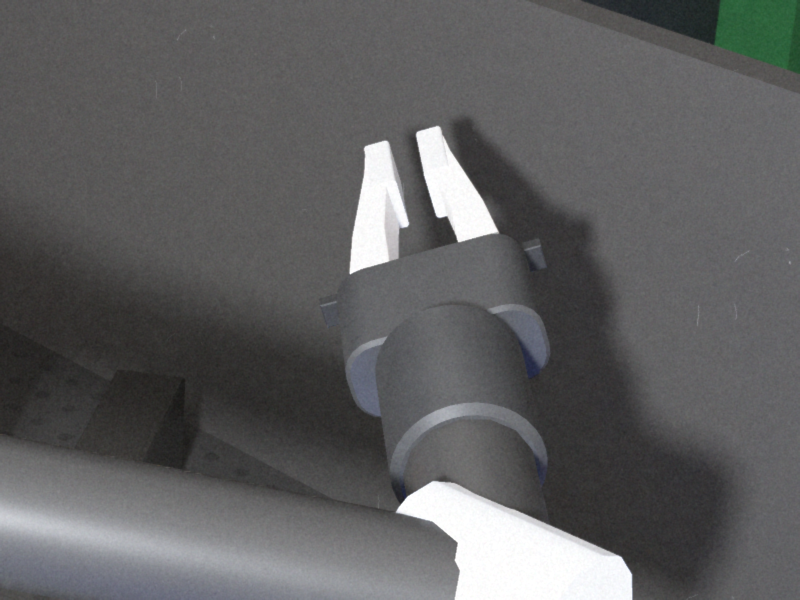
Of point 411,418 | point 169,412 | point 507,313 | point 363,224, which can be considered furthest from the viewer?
point 169,412

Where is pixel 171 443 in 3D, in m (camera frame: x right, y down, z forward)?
(-0.113, 0.071, 1.177)

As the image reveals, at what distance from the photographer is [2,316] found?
1351 mm

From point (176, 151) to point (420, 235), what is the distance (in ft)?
0.542

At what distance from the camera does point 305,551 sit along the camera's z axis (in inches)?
27.67

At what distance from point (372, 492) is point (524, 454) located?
1.344ft

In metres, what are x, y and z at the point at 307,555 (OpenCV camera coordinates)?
(-0.027, 0.076, 0.703)

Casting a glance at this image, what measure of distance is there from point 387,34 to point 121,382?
230mm

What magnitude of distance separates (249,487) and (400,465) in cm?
9.0

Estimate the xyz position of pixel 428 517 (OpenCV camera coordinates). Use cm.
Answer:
(0.9, 6.7, 72.8)

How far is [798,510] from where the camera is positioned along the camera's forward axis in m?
1.006

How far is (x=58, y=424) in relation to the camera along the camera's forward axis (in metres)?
1.253

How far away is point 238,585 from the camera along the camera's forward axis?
0.699m

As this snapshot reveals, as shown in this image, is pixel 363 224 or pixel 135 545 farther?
pixel 363 224

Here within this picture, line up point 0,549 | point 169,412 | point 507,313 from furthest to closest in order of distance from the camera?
point 169,412
point 507,313
point 0,549

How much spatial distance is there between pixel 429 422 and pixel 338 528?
3.34 inches

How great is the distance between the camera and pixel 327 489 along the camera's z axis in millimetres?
1205

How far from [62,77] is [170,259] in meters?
0.114

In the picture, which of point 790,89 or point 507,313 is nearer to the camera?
point 507,313

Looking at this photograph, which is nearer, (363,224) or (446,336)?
(446,336)

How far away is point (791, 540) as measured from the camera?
3.323 feet

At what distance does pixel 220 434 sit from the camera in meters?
1.250

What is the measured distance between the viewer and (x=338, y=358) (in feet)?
3.845
